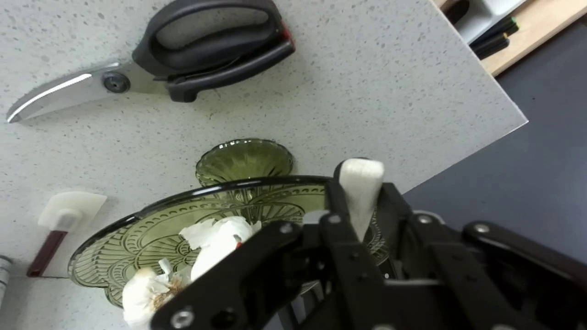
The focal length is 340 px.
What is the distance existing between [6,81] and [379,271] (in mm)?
301

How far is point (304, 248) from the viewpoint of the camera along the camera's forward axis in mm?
119

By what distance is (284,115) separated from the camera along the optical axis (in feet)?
1.111

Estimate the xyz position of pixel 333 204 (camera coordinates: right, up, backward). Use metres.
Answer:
(0.016, -0.016, -0.141)

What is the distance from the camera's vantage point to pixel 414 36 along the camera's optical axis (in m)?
0.292

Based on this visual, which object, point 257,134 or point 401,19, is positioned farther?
point 257,134

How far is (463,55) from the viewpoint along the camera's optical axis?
32.1cm

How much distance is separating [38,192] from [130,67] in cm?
21.5

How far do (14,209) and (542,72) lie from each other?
66.3 cm

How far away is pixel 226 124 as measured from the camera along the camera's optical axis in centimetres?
33.3

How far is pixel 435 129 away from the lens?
1.346 ft

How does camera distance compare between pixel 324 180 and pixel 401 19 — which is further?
pixel 401 19

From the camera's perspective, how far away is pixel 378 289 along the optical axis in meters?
0.082

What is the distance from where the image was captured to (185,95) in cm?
27.0

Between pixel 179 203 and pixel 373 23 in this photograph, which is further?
pixel 373 23

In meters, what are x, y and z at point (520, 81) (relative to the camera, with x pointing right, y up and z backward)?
(0.305, 0.115, -0.457)

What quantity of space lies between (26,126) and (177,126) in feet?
0.400

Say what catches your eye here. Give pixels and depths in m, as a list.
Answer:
- green cake stand [133, 242]: 0.256 m
